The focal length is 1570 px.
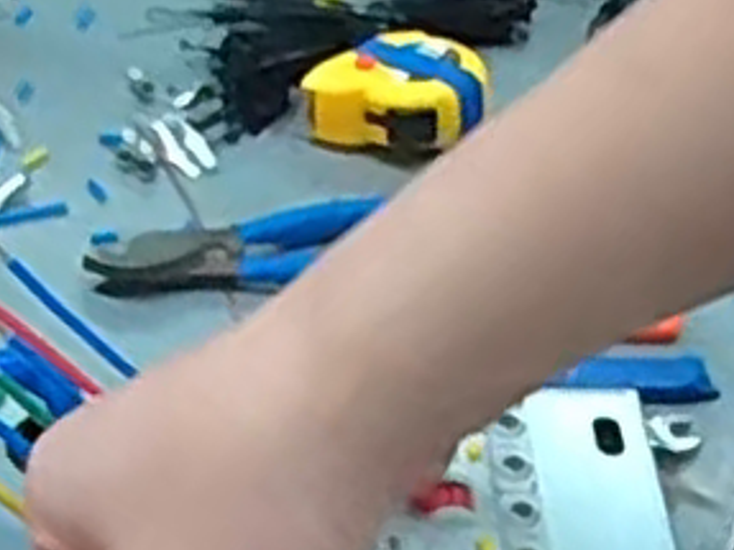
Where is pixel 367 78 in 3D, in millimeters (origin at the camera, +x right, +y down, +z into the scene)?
(0, -87, 699)

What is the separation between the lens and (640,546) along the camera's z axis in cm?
51.1

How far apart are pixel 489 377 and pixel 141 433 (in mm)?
77

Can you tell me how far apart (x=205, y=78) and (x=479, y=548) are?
386mm

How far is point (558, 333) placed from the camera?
32.9 centimetres

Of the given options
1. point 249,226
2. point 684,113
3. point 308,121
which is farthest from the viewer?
point 308,121

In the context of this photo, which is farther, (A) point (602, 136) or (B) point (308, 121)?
(B) point (308, 121)

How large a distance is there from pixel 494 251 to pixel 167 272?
31.9cm

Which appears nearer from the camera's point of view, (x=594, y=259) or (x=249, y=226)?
(x=594, y=259)

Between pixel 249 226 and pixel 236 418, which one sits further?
pixel 249 226

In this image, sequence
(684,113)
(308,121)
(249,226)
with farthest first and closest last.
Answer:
(308,121), (249,226), (684,113)

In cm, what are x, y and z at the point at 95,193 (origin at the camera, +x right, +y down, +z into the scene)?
(-11.6, -3.5, 67.4)

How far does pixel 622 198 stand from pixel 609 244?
1.0 centimetres

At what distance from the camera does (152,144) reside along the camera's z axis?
2.305 ft

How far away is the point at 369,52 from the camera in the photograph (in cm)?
71.5

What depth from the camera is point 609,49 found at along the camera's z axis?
0.317 m

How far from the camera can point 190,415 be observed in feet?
1.097

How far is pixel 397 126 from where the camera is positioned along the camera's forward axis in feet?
2.271

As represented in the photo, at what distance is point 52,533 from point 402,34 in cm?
41.5

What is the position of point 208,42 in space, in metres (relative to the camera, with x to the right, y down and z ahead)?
(-0.074, -0.108, 0.738)

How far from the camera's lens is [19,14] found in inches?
31.71

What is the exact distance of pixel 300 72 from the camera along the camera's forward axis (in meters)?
0.728

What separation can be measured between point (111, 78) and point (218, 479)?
17.87 inches
